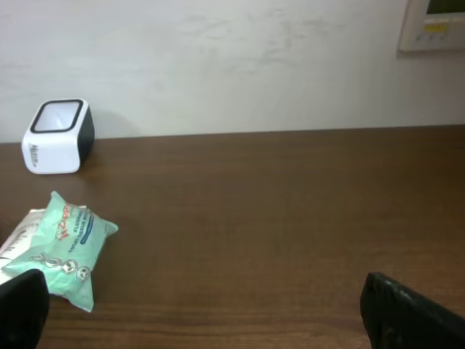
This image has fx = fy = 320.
From fingertips to the green packet, what's the distance? roughly 258mm
